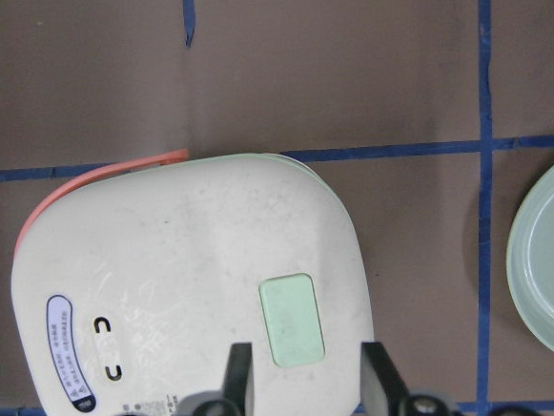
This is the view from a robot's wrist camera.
Distance of the surface at (167, 396) relative to the surface at (143, 343) in cm? ~3.0 cm
I want to know how far the surface at (213, 58) is from the spot at (291, 321). (in cm) Roughly 25.4 cm.
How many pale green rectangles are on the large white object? There is one pale green rectangle on it.
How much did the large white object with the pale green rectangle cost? Can't tell from the photo.
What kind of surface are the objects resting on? A brown surface marked with blue tape lines.
Taking the spot at (291, 321) as the closer one, how much farther is the surface at (213, 58) in cm? The surface at (213, 58) is 16.5 cm farther back.
Which is at a greater distance from the camera, the surface at (360, 80) or the surface at (321, 185)? The surface at (360, 80), it's more distant.
